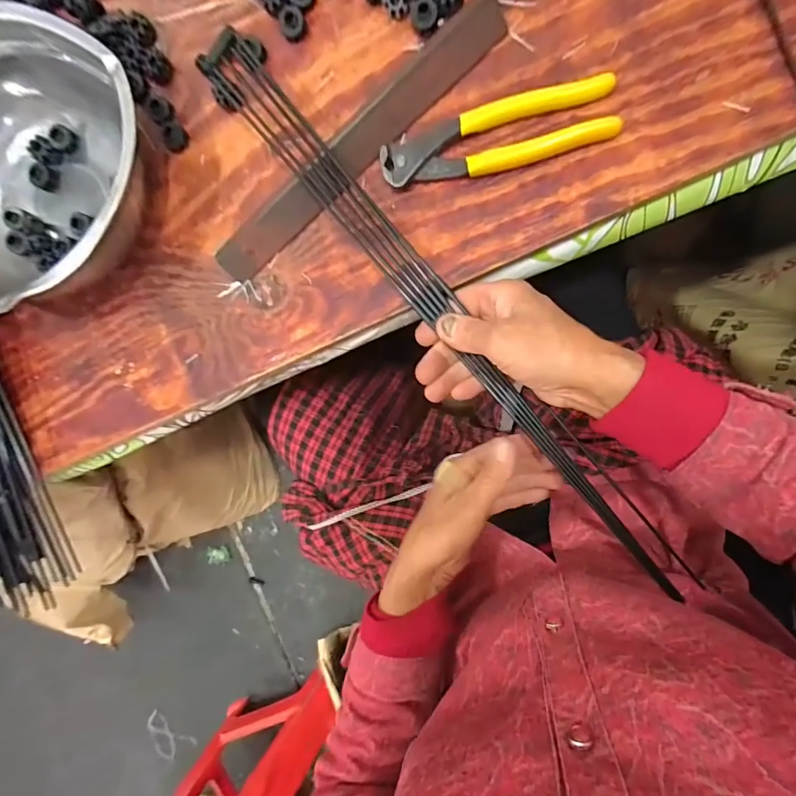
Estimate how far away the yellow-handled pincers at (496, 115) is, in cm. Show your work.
Endpoints: (381, 174), (616, 83)
Physical span ≈ 17.9 cm
Span in the image = sqrt((616 - 381)^2 + (174 - 83)^2) = 252 px
Focal length ≈ 430 px
Distance from the camera = focal length * physical span / span in the image = 430 * 17.9 / 252 = 30.5 cm
